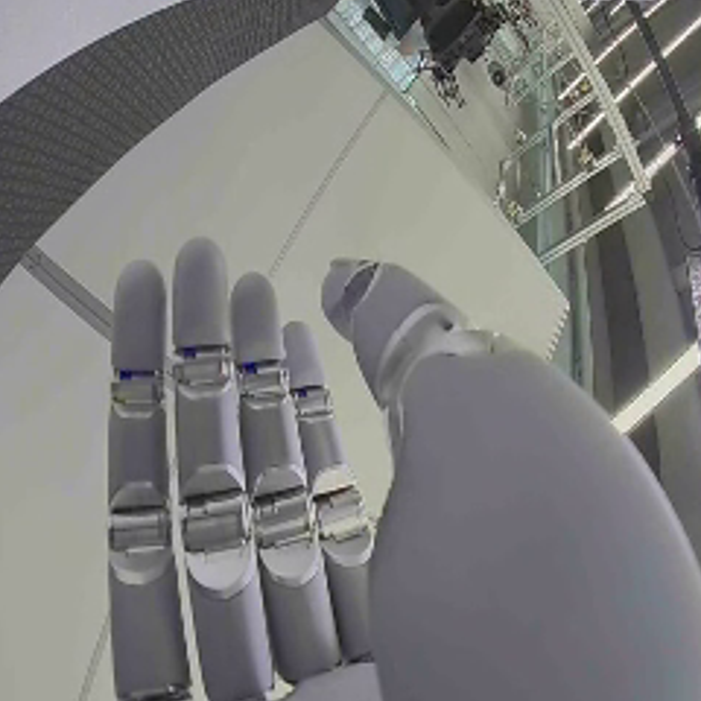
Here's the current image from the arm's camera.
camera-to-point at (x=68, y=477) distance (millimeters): 872
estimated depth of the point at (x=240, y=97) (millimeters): 1154
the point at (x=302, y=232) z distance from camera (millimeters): 1299
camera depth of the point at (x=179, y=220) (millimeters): 1067
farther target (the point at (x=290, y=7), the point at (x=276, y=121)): point at (x=276, y=121)
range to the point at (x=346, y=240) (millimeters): 1365
